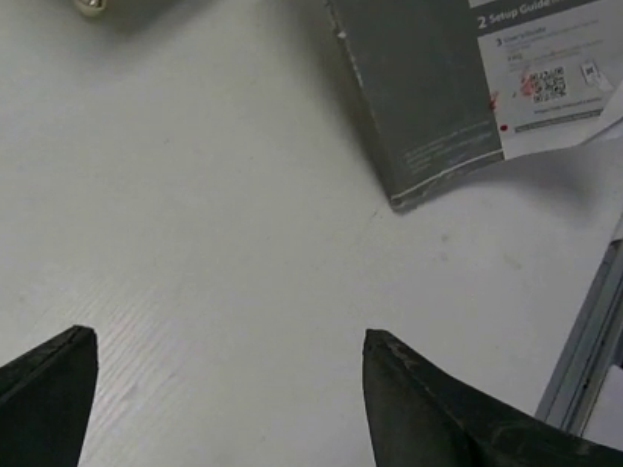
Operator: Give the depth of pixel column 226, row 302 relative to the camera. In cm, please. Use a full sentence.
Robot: Pixel column 226, row 302 lies at roughly 35.8 centimetres from the camera.
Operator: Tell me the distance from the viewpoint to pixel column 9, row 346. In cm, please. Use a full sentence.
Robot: Seen from the camera, pixel column 9, row 346 lies at a depth of 30.8 centimetres.
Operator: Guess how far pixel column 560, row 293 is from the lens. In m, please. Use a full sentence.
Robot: The camera is separated from pixel column 560, row 293 by 0.433 metres.
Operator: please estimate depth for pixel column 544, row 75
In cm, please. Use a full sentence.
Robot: The camera sees pixel column 544, row 75 at a depth of 39.6 centimetres.
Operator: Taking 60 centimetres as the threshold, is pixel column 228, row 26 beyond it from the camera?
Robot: no
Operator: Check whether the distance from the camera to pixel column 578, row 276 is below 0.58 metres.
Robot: yes
